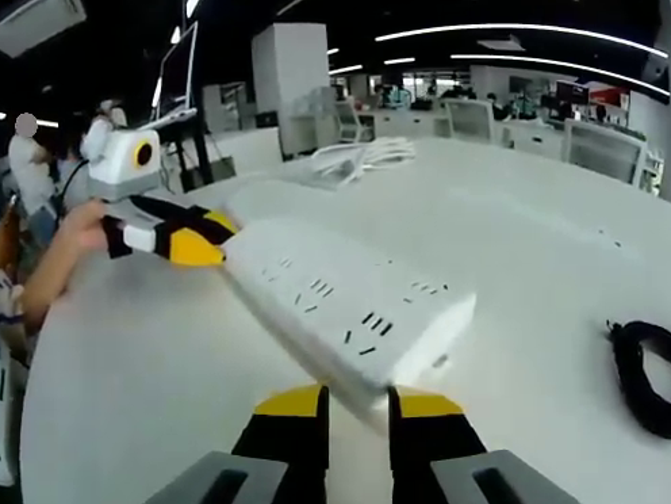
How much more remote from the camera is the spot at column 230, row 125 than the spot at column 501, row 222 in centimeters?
422.1
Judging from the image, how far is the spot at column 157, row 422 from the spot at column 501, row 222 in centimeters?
36.9
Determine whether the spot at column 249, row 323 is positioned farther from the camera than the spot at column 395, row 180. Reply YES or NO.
NO.
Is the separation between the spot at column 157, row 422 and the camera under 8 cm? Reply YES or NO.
NO.
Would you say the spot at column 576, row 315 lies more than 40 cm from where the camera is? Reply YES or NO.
NO.
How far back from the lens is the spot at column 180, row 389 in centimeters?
13.8
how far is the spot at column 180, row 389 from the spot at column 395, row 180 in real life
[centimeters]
43.0
